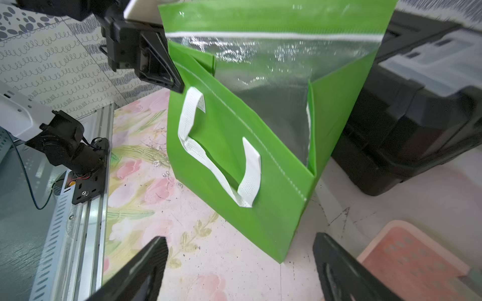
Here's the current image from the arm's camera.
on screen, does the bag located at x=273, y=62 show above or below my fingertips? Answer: Above.
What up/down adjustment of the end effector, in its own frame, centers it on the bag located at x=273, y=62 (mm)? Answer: Up by 84 mm.
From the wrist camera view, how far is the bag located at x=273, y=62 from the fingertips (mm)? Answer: Roughly 147 mm.
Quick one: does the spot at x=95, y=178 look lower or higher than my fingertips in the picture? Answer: Higher.
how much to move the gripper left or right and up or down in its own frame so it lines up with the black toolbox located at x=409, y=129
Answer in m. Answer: Right by 0.186 m; up by 0.022 m.
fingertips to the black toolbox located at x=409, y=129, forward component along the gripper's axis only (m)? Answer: Roughly 0.113 m.
